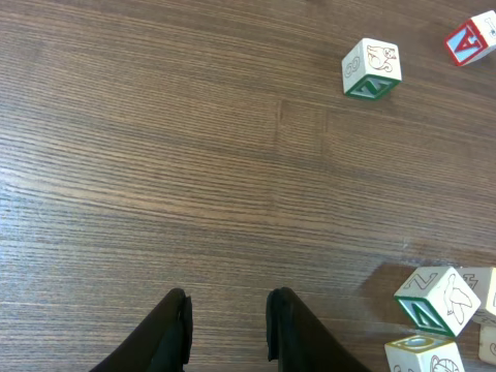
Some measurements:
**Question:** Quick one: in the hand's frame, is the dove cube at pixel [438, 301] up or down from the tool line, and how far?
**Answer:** 7.7 cm down.

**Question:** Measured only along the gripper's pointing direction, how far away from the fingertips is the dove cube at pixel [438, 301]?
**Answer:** 7.8 cm.

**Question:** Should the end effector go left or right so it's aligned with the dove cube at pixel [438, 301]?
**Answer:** Right.

